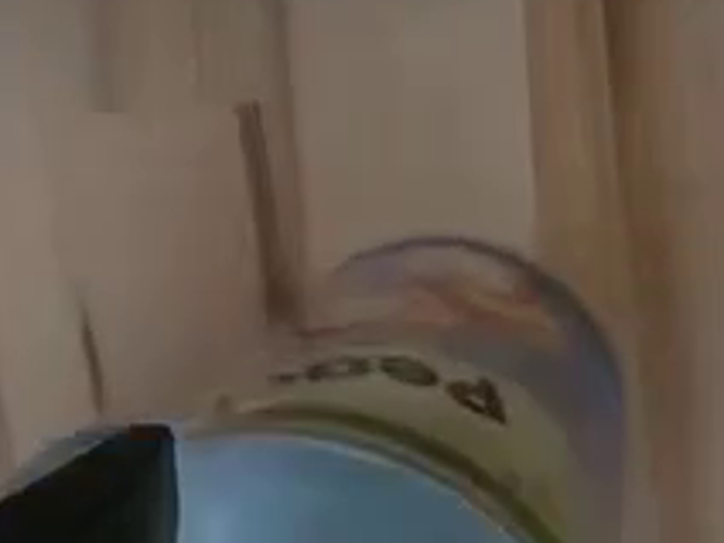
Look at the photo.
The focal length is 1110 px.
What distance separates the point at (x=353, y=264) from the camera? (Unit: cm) 20.1 cm
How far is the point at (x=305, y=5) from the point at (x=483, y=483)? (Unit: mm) 111 mm
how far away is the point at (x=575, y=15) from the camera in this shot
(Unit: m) 0.185 m
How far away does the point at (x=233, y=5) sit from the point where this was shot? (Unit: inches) 7.8 in
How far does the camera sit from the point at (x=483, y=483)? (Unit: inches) 4.3 in
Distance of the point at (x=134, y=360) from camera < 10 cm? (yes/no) No
